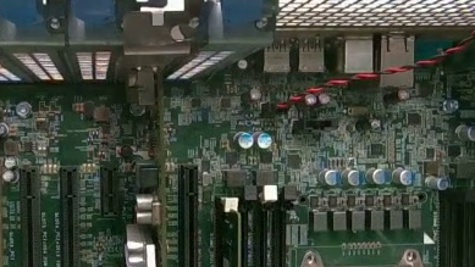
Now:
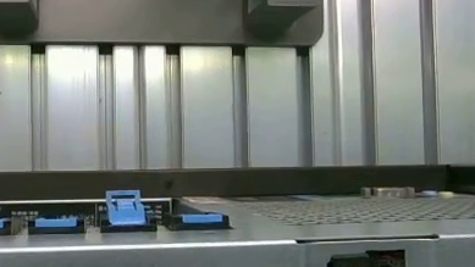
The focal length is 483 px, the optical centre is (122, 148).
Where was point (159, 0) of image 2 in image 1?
out of view
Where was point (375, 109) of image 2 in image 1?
out of view
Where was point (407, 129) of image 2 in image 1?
out of view
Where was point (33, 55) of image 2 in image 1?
out of view
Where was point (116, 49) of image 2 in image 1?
out of view
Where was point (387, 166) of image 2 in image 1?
hidden
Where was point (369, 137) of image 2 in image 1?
out of view
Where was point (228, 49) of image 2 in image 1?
out of view
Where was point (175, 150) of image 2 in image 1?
out of view
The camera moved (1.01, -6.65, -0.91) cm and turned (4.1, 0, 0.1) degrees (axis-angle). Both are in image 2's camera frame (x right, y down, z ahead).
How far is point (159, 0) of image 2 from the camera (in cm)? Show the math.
Same point in image 1: out of view, so can't triangulate
Depth: about 28.3 cm
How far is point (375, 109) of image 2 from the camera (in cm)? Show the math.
Same point in image 1: out of view, so can't triangulate
Depth: about 29.1 cm
